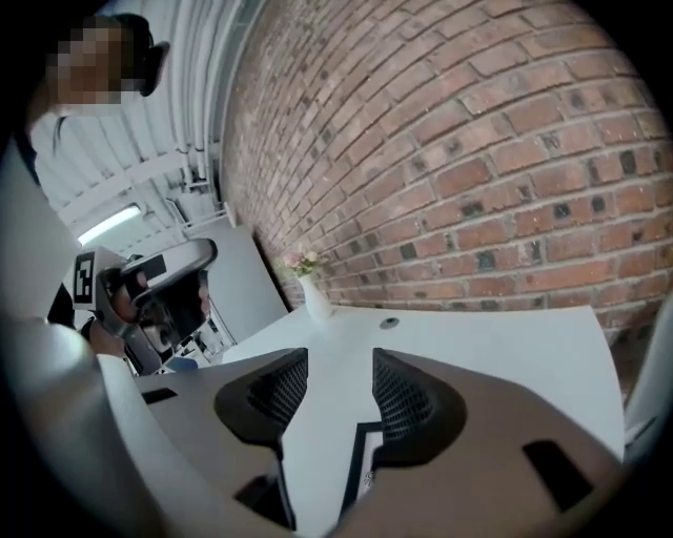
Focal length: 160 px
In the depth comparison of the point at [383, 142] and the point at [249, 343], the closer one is the point at [383, 142].
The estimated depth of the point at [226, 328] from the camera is 1.046 m.
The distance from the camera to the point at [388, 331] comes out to 0.419 m.
